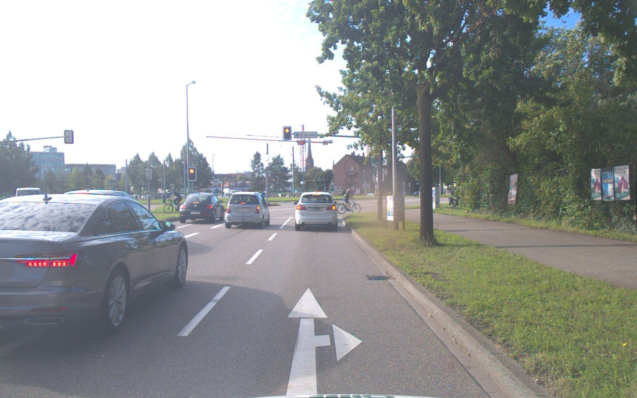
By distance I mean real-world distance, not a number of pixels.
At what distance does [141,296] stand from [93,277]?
7.29ft

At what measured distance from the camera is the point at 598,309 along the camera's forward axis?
6.56 metres

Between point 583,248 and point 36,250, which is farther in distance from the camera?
point 583,248

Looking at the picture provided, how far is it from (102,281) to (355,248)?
10.5 m

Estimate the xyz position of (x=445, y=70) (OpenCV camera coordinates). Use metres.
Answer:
(3.07, -3.00, 13.46)

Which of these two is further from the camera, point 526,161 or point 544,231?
point 526,161

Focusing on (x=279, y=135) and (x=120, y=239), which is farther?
(x=279, y=135)

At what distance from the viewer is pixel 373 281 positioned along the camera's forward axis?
9.77 meters

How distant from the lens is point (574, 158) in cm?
1614

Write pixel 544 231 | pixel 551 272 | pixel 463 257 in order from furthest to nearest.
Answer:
pixel 544 231 > pixel 463 257 > pixel 551 272

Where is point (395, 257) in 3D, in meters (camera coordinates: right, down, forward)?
(1.59, 1.30, 11.81)

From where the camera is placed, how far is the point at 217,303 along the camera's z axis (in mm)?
7684

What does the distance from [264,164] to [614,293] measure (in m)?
48.8

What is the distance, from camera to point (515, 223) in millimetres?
19985

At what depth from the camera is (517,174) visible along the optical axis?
21617 mm

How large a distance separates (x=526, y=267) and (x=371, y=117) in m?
14.7

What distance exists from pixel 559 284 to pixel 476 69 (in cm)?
472

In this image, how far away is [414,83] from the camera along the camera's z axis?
14393mm

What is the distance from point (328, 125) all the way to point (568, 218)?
41.2 feet

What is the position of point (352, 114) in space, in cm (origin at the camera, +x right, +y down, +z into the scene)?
(112, -299, 2077)

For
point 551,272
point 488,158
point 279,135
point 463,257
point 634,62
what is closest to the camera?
point 551,272

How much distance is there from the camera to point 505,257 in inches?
447

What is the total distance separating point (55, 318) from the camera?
4.74 meters
